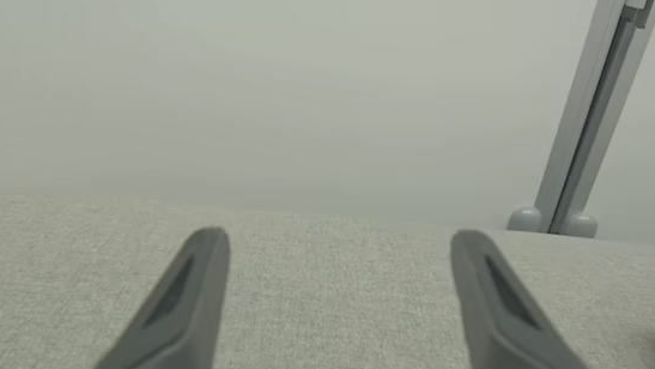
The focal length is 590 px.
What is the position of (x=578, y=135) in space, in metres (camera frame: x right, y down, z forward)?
(0.295, -0.058, 0.678)

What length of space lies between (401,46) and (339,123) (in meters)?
0.112

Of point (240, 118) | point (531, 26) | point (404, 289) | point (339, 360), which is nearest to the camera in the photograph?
point (339, 360)

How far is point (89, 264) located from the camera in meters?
0.341

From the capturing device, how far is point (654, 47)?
626mm

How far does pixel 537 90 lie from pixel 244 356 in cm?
50.3

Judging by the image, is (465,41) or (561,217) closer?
(465,41)

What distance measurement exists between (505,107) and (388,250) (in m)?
0.354

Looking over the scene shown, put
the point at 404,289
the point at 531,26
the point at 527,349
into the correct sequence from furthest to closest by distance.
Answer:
the point at 531,26
the point at 404,289
the point at 527,349

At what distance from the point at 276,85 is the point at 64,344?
17.35 inches

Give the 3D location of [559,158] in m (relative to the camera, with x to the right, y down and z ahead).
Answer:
(0.277, -0.031, 0.690)

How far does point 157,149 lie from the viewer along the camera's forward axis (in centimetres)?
71.7

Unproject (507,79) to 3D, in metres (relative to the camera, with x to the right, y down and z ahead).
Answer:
(0.201, -0.117, 0.651)

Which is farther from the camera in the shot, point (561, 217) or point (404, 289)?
point (561, 217)

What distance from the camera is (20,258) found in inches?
13.53

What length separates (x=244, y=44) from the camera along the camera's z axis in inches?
25.78

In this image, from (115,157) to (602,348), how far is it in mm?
595

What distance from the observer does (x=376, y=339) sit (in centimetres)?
29.3

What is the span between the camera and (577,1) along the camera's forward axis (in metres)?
0.610

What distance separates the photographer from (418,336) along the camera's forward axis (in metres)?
0.299

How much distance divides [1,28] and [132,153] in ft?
0.629

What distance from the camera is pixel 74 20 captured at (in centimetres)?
65.9

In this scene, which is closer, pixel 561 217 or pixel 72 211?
pixel 72 211
